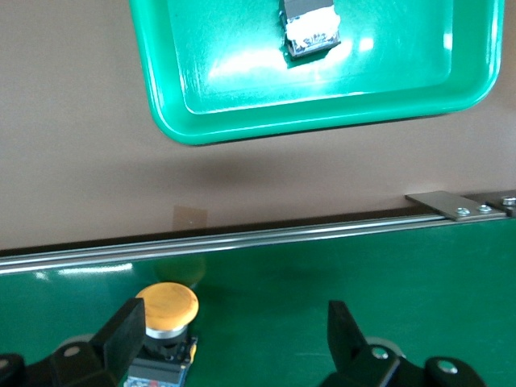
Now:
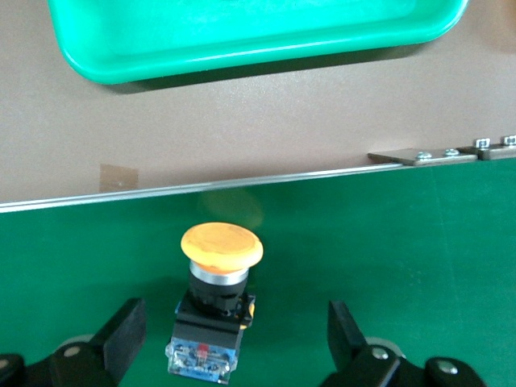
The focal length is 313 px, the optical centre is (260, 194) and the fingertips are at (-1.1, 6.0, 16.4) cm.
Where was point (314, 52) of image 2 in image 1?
[363, 119]
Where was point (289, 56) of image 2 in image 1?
[339, 124]
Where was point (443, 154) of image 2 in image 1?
[478, 209]
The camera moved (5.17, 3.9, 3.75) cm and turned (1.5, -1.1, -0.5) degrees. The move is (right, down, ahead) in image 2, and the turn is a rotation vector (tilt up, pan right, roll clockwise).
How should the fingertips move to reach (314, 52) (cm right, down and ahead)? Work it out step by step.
Same point in image 1: (363, 119)
Lens distortion: small
With the camera's turn undone = (363, 119) rotated by (-1.5, 1.1, 0.5) degrees = (370, 128)
Parallax in y = 128 - 52 = 76 px
Pixels from centre = 128 - 194 = -66 px
Depth = (focal length * move down - pixels from centre * move ahead) / parallax = (313 * 3.9 - (-66) * 3.75) / 76 = (1220.7 - (-247.5)) / 76 = 1468.2 / 76 = 19.3 cm
Right of the camera: about 3.4 cm
Down from the camera: about -8.9 cm
Offset = (right, down, depth) - fingertips = (3.4, -8.9, 19.3) - (-1.1, 6.0, 16.4) = (4.5, -14.9, 2.9) cm
Between the fingers? no
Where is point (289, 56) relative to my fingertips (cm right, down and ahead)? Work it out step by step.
Same point in image 1: (339, 124)
Lens distortion: small
With the camera's turn undone = (339, 124) rotated by (-1.5, 1.1, 0.5) degrees = (346, 133)
Parallax in y = 133 - 56 = 77 px
Pixels from centre = 133 - 194 = -61 px
Depth = (focal length * move down - pixels from centre * move ahead) / parallax = (313 * 3.9 - (-61) * 3.75) / 77 = (1220.7 - (-228.75)) / 77 = 1449.45 / 77 = 18.8 cm
Right of the camera = (x - centre x) * depth / focal length = (289 - 260) * 18.8 / 313 = 1.7 cm
Down from the camera = (y - centre y) * depth / focal length = (56 - 194) * 18.8 / 313 = -8.3 cm
Offset = (right, down, depth) - fingertips = (1.7, -8.3, 18.8) - (-1.1, 6.0, 16.4) = (2.8, -14.3, 2.4) cm
Between the fingers? no
